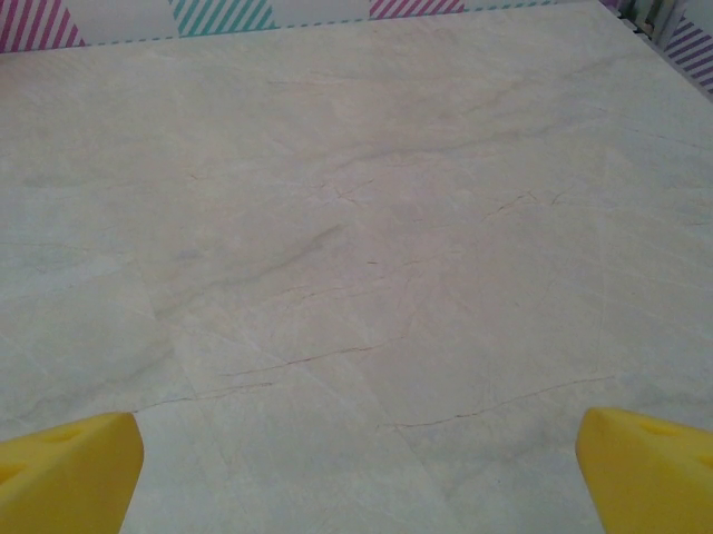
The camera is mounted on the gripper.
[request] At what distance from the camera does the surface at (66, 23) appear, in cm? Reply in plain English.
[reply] Relative to the camera, the surface at (66, 23) sits at a depth of 38.2 cm.
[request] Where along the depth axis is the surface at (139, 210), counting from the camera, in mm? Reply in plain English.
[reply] Measured from the camera, the surface at (139, 210) is 234 mm away.
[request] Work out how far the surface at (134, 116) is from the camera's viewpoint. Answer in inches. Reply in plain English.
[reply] The surface at (134, 116) has a depth from the camera of 11.4 in.
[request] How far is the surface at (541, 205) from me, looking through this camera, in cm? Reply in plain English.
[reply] The estimated depth of the surface at (541, 205) from the camera is 22.2 cm.
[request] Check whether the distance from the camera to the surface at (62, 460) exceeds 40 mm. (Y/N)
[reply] Y
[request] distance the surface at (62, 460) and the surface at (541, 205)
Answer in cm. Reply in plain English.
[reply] The straight-line distance between the surface at (62, 460) and the surface at (541, 205) is 21.8 cm.
